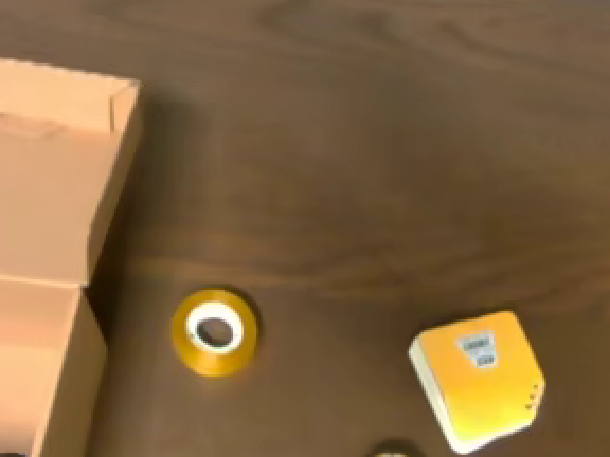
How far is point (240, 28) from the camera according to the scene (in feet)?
1.987

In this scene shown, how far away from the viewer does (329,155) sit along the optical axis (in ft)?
1.814

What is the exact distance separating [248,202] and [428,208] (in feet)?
0.460

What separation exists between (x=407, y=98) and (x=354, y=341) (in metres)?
0.226

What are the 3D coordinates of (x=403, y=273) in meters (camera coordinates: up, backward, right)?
(-0.034, -0.510, 0.075)

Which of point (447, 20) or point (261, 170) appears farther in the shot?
point (447, 20)

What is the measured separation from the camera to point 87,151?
45.0cm

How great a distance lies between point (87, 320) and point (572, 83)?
469mm

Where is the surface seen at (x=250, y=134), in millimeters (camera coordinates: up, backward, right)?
(74, -554, -41)

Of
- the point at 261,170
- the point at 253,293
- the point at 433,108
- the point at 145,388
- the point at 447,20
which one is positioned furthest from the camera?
the point at 447,20

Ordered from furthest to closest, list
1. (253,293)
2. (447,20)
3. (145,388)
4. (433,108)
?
(447,20) > (433,108) > (253,293) > (145,388)

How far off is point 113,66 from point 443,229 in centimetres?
29.4

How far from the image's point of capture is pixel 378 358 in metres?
0.476

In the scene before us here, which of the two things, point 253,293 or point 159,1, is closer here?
point 253,293

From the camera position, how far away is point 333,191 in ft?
1.762

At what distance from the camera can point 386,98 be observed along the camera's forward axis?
0.586 meters

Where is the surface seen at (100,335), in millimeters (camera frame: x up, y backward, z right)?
(-66, -435, -125)

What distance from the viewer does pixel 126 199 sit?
51.6cm

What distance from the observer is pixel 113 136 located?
1.515 ft

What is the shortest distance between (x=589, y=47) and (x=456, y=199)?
0.236 meters

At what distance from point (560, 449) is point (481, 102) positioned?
0.981ft

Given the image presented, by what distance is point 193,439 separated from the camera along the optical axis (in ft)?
1.442

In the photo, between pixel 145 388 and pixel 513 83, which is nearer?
pixel 145 388
